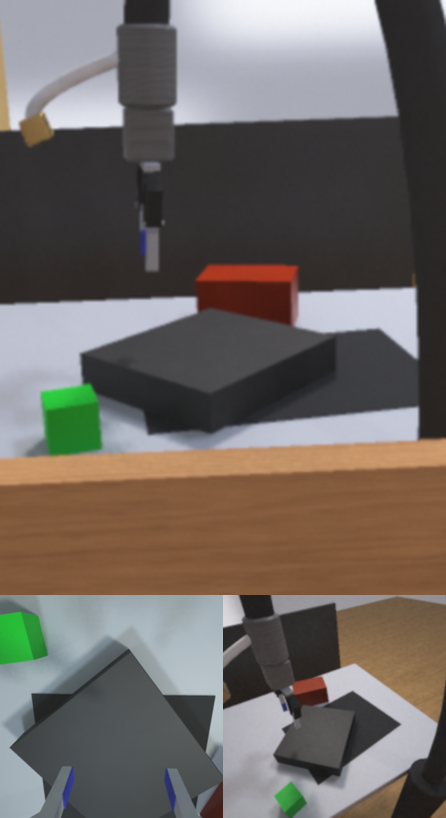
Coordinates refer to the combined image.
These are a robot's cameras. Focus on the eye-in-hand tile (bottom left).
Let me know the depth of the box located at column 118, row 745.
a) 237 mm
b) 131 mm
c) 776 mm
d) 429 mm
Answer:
a) 237 mm
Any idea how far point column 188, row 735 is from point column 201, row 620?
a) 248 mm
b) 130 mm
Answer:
b) 130 mm
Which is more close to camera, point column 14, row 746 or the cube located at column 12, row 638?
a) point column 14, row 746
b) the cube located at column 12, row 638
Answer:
b) the cube located at column 12, row 638
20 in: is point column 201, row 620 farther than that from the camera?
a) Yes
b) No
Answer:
b) No
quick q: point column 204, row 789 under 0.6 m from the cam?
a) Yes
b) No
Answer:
a) Yes
